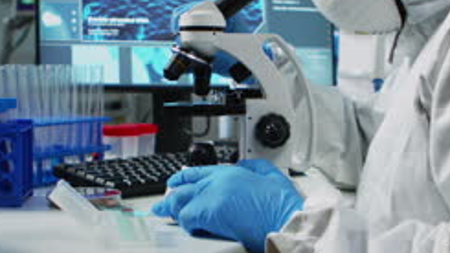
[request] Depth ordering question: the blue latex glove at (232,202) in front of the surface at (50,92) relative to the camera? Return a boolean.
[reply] true
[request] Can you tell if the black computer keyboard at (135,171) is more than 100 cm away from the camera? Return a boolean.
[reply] true
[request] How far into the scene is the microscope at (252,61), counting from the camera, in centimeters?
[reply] approx. 165.7 cm
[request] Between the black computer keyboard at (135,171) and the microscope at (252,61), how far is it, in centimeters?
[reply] approx. 23.5 cm
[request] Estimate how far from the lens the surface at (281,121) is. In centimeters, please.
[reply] approx. 165.5 cm
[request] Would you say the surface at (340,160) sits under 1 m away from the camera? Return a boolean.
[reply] false
